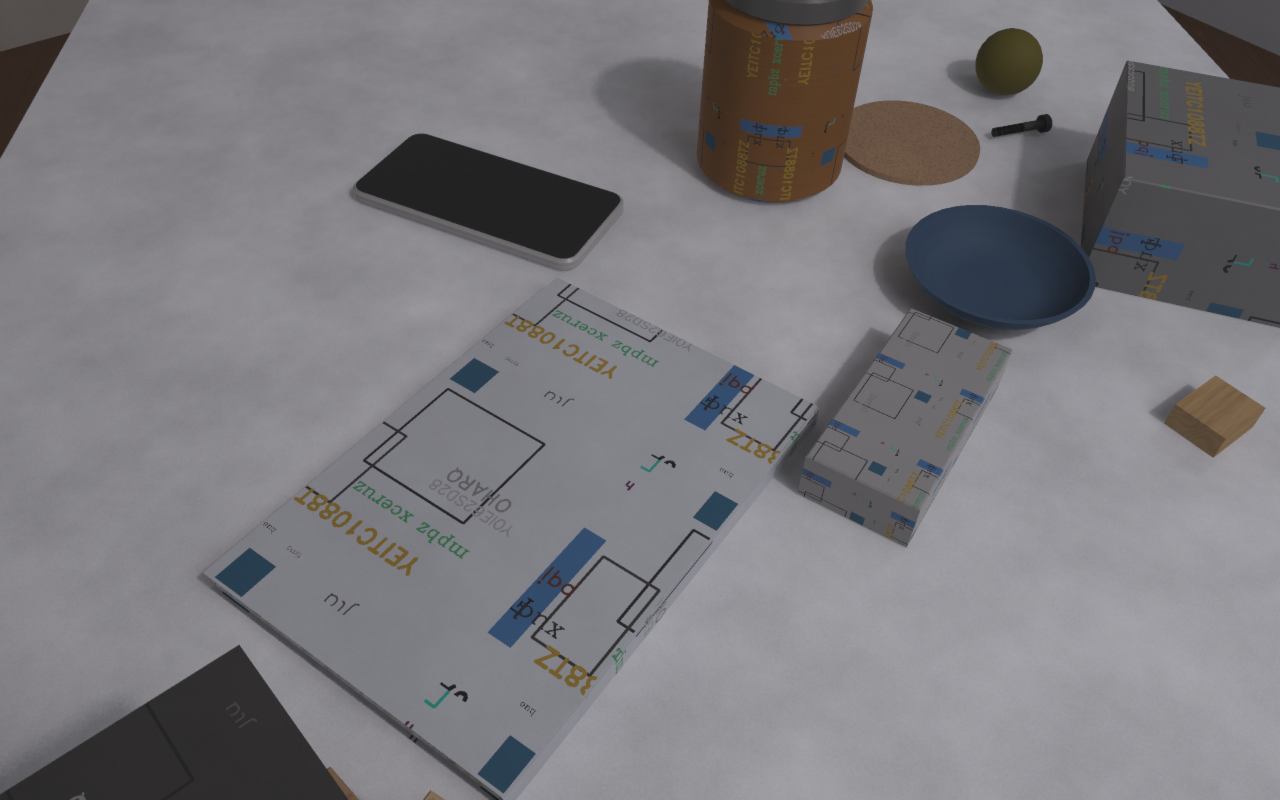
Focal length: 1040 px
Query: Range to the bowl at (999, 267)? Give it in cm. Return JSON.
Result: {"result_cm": 57.7}
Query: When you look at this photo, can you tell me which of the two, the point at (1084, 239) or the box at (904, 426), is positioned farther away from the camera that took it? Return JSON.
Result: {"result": "point at (1084, 239)"}
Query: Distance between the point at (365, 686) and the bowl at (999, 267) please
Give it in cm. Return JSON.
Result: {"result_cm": 39.8}
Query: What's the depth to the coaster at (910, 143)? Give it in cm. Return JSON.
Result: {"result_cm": 65.9}
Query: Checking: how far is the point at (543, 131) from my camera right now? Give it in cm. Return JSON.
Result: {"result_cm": 66.4}
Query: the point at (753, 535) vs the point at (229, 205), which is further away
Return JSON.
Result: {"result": "point at (229, 205)"}
